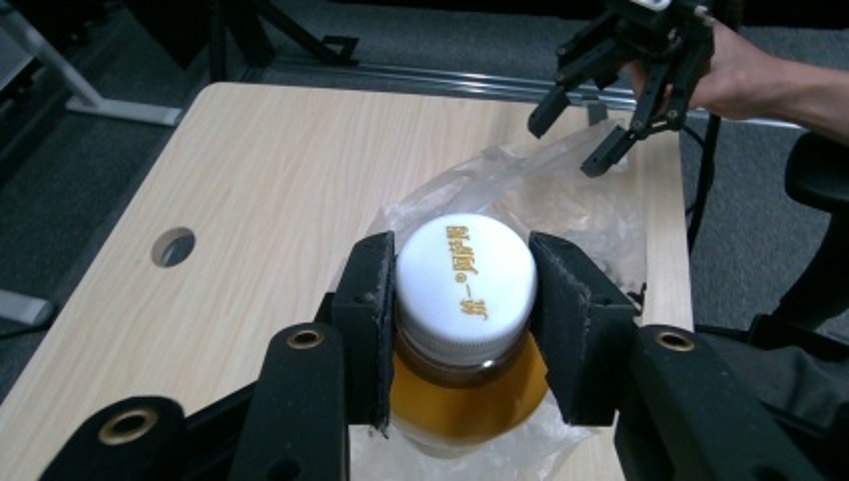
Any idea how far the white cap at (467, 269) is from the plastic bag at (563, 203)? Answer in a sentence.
The distance of the white cap at (467, 269) from the plastic bag at (563, 203) is about 36.9 cm.

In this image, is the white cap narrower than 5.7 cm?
yes

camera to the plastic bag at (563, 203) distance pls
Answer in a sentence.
Along the camera's viewing axis, the plastic bag at (563, 203) is 43.5 cm out.

